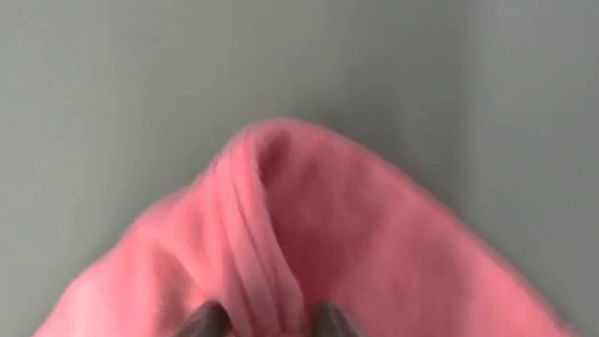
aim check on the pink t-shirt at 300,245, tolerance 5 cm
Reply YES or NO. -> YES
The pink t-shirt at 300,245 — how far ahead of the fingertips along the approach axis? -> 8 mm
